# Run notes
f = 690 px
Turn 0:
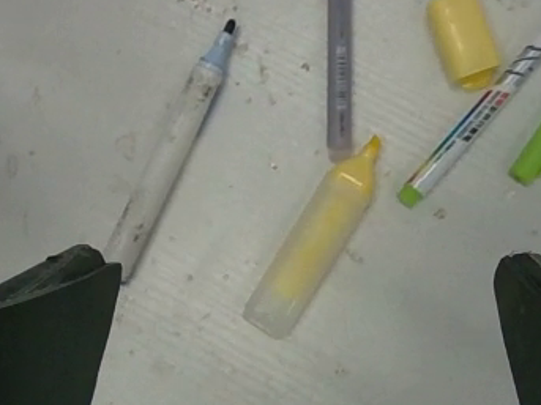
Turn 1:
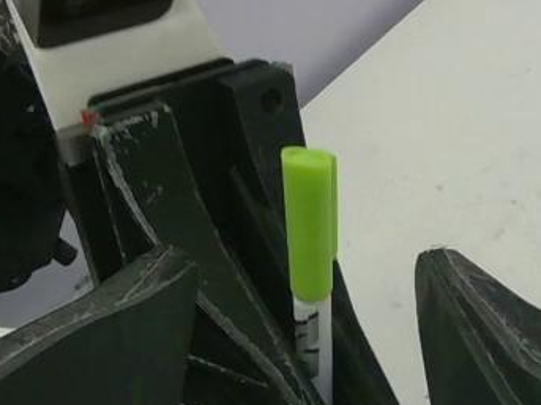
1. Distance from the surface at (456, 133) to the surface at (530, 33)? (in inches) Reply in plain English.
The direct distance between the surface at (530, 33) and the surface at (456, 133) works out to 5.4 in.
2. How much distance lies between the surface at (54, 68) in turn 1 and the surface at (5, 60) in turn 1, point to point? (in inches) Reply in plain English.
Measured point to point, the surface at (54, 68) in turn 1 and the surface at (5, 60) in turn 1 are 2.4 in apart.
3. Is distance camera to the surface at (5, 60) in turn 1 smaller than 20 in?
Yes.
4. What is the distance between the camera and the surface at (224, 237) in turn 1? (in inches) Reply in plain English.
The distance from the camera to the surface at (224, 237) in turn 1 is 8.6 in.
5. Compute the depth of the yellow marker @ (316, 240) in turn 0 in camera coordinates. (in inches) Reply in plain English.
Along the camera's viewing axis, the yellow marker @ (316, 240) in turn 0 is 12.3 in out.
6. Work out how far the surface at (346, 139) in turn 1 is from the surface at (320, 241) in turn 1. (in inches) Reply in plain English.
The distance of the surface at (346, 139) in turn 1 from the surface at (320, 241) in turn 1 is about 22.0 in.
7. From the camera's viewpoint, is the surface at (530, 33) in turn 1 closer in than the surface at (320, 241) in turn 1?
No.
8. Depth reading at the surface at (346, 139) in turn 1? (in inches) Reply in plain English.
The distance between the lens and the surface at (346, 139) in turn 1 is 28.2 in.
